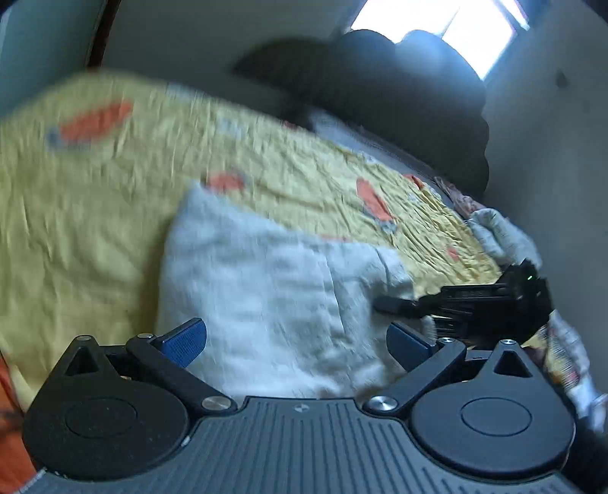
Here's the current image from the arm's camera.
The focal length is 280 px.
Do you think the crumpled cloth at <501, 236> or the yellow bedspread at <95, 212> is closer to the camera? yellow bedspread
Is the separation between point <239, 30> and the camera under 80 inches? yes
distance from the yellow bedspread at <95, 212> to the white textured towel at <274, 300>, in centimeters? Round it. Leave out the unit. 21
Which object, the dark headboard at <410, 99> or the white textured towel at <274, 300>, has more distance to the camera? dark headboard
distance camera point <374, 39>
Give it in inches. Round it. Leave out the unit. 43
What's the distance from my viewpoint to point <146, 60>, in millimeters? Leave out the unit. 983
